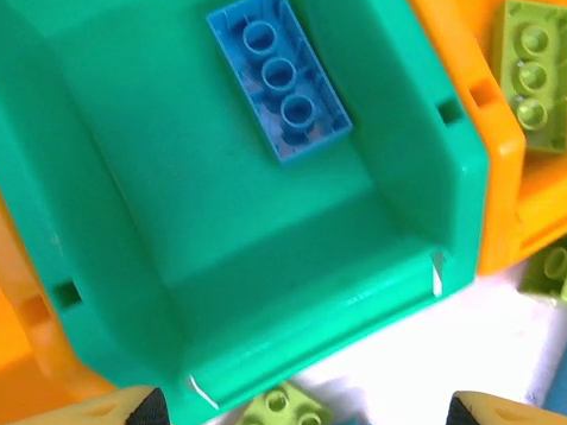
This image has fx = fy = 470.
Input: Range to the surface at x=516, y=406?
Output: approx. 79 mm
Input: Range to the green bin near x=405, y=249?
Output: approx. 163 mm
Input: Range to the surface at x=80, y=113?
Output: approx. 202 mm
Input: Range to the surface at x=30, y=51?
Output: approx. 177 mm
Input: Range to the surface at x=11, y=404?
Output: approx. 191 mm
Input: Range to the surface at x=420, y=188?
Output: approx. 154 mm
